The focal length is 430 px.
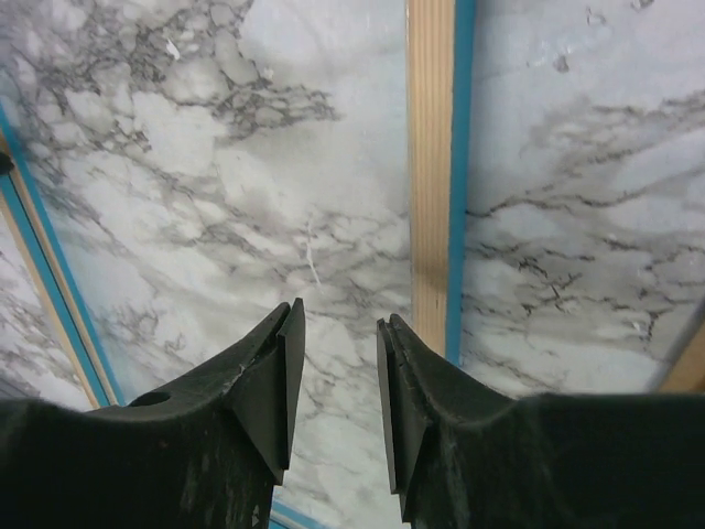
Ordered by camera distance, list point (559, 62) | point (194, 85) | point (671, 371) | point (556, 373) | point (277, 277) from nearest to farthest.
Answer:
point (559, 62) < point (671, 371) < point (556, 373) < point (194, 85) < point (277, 277)

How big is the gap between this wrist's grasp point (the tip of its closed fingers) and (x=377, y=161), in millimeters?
68

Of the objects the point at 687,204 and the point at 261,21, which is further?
the point at 261,21

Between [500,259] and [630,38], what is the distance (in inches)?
3.15

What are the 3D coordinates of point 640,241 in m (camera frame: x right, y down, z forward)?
(0.094, -0.008, 0.141)

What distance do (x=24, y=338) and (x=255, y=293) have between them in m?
0.389

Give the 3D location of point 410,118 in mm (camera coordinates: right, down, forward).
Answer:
(19, -52, 150)

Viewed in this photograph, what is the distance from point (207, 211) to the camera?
0.234 m

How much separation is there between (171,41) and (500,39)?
0.486ft

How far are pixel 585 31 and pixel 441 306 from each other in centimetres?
10.4

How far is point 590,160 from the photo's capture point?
0.450 ft

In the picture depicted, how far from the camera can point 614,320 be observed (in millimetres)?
156

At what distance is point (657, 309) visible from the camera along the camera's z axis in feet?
0.482

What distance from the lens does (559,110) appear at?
136 millimetres

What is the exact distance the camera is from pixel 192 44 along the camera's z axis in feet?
0.629

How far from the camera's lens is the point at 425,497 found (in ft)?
0.232

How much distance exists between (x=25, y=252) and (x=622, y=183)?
0.414 m

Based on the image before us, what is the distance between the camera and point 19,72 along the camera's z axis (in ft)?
0.860

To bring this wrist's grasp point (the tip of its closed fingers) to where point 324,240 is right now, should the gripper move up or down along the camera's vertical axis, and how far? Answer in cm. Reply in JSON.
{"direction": "up", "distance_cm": 3.2}

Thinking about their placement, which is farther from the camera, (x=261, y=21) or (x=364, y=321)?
(x=364, y=321)

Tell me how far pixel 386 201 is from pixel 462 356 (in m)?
0.078

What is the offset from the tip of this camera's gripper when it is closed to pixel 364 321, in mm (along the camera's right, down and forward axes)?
(10, 7, 65)

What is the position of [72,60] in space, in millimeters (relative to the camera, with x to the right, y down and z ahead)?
(-156, -114, 234)

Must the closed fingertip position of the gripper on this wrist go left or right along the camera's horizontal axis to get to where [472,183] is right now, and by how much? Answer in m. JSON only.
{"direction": "right", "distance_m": 0.049}

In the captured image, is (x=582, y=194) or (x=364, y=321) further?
(x=364, y=321)

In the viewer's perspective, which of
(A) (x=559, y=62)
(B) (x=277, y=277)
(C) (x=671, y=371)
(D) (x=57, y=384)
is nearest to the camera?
(A) (x=559, y=62)

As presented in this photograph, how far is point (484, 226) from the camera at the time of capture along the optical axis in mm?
164
